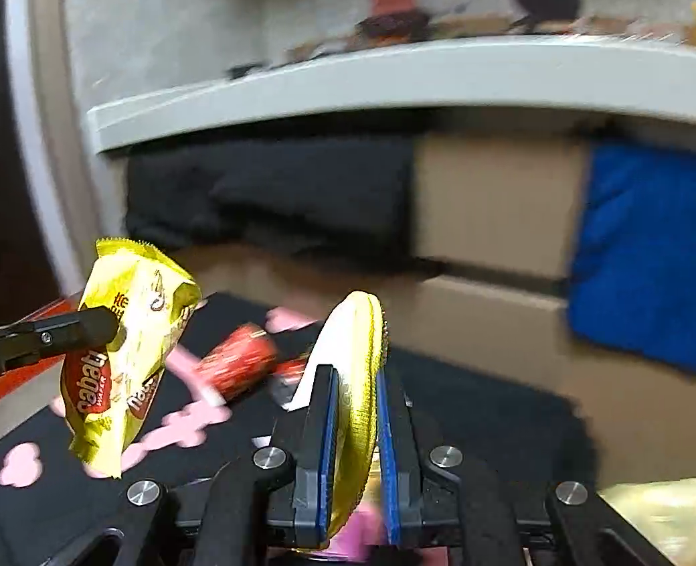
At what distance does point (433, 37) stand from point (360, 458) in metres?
0.970

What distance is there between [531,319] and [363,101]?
0.271 m

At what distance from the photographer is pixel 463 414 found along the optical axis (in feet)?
1.267

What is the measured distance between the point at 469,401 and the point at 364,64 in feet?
1.140

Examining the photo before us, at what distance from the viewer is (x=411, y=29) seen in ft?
2.786

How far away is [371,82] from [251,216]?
0.244 meters

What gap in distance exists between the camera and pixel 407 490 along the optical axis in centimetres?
7.2

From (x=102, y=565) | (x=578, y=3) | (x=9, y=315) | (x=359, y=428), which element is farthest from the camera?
(x=9, y=315)

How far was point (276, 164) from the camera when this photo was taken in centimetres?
46.7

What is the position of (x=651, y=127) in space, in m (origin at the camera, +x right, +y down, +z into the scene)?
(0.242, -0.122, 0.245)

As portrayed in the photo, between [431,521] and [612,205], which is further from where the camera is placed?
[612,205]

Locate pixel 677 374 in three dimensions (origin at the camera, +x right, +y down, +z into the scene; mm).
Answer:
(319, 92, 298)

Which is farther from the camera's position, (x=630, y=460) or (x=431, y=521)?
(x=630, y=460)

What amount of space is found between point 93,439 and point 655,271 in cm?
40.8

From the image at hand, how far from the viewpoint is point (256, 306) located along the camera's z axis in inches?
25.35

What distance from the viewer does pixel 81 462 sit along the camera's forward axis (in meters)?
0.386

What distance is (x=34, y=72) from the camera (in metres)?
0.650

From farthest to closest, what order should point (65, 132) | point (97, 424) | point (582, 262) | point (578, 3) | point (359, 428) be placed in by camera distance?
point (65, 132), point (578, 3), point (582, 262), point (97, 424), point (359, 428)

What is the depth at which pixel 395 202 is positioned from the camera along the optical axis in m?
0.385

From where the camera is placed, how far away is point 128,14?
748mm

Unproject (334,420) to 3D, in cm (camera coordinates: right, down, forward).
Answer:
(-0.3, 3.3, 9.6)

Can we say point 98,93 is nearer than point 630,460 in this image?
No

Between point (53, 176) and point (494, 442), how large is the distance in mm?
1030
